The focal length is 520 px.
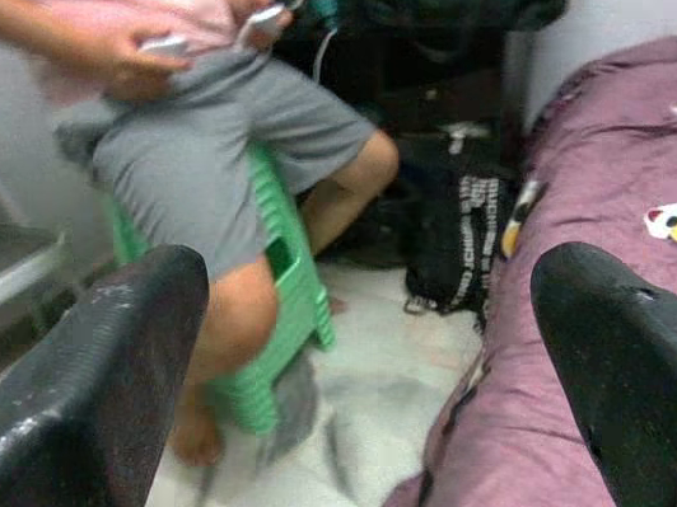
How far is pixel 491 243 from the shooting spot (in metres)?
1.175

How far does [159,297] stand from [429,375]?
3.666 feet

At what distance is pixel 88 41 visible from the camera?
690 mm

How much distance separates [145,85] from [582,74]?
1036 mm

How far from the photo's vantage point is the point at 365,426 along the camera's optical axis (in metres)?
1.056

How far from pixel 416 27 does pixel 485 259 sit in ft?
1.745

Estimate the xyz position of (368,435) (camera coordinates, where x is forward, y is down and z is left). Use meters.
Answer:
(1.038, 0.363, -0.059)

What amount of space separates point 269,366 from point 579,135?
763 mm

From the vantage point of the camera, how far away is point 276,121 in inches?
35.81

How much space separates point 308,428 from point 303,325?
0.691ft

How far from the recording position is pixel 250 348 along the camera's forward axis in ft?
2.338

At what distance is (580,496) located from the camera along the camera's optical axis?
0.428 meters

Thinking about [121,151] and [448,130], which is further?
[448,130]

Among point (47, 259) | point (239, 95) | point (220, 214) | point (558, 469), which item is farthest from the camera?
point (47, 259)

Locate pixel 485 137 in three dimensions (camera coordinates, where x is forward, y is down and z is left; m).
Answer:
(1.154, -0.258, -0.328)

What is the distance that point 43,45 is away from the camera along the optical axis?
68.8cm

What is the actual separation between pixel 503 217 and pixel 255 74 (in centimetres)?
62.0

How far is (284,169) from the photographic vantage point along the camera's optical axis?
3.238ft

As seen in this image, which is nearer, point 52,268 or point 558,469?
point 558,469

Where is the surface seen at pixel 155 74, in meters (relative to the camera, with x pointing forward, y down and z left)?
(0.697, -0.243, 0.248)

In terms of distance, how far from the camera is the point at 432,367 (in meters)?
1.155

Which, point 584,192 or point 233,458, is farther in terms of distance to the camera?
point 233,458

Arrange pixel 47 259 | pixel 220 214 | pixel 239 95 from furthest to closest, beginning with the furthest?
1. pixel 47 259
2. pixel 239 95
3. pixel 220 214
